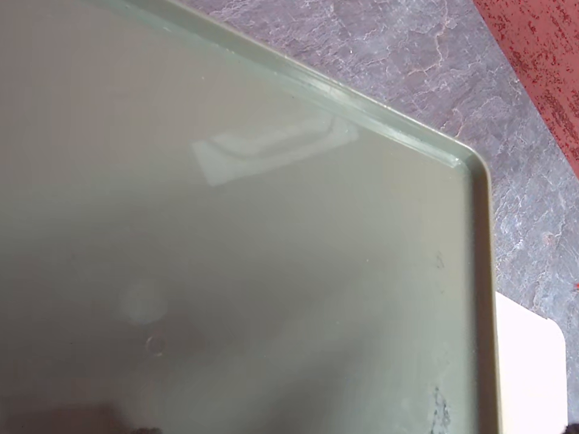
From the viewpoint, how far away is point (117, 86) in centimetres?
14.0

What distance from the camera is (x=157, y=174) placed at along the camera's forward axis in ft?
0.443

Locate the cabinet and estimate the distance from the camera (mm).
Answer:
(94,170), 130 mm

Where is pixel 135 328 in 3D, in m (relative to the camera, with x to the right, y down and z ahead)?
(-0.040, 0.028, 0.120)

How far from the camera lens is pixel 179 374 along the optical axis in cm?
11.9

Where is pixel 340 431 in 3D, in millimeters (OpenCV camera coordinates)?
(16, 61, 124)

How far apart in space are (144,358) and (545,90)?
0.720m

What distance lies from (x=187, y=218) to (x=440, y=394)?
3.99 inches

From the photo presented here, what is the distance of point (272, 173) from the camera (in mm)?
147

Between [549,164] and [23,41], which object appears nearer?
[23,41]

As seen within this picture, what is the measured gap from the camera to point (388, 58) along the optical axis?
498 mm

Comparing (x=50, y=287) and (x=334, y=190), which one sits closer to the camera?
(x=50, y=287)

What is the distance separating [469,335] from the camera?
0.148 metres

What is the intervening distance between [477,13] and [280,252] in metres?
0.637

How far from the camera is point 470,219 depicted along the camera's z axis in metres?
0.168

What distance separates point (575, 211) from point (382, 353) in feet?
1.794

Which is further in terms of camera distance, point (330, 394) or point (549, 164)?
point (549, 164)

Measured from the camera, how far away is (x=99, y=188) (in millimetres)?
129
